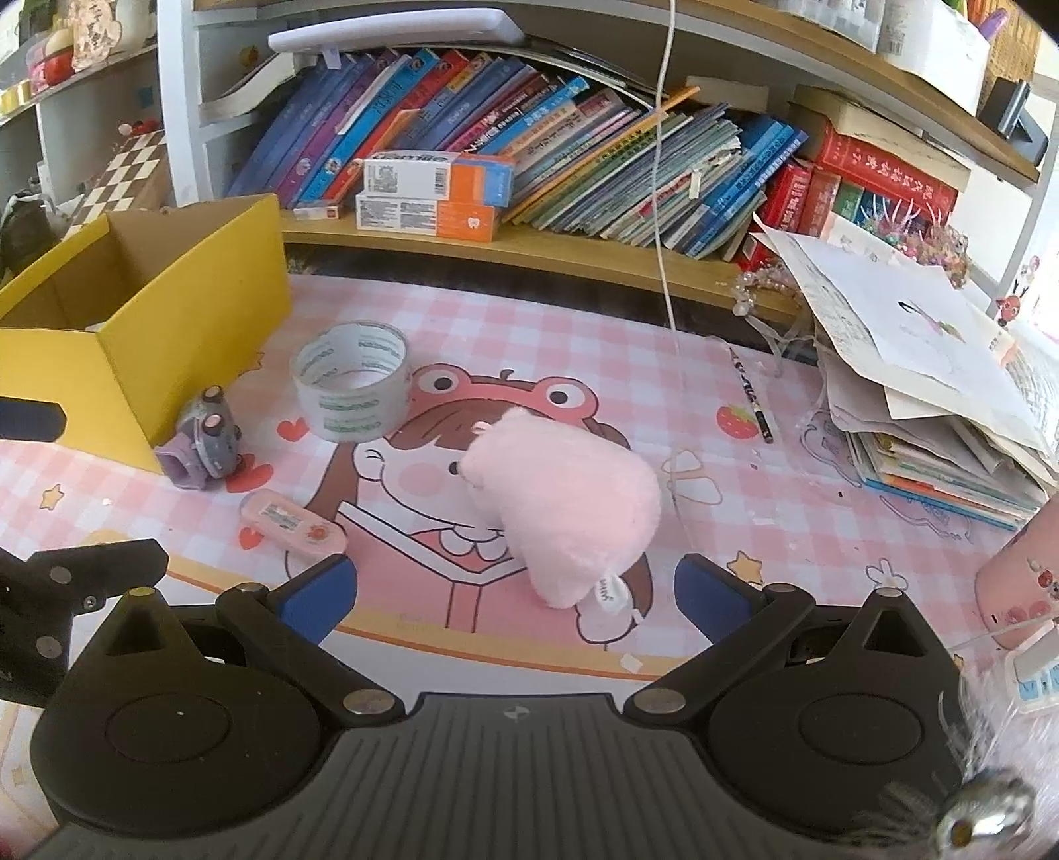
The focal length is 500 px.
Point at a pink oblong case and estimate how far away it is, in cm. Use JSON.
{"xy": [292, 523], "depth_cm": 24.4}
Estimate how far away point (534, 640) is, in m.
0.233
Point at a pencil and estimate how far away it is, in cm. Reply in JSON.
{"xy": [752, 394], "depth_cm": 38.8}
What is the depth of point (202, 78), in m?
0.357
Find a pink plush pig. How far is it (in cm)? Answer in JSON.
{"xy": [563, 510], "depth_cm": 21.5}
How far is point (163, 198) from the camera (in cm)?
43.5
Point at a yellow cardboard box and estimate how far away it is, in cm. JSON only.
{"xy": [166, 318], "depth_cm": 24.6}
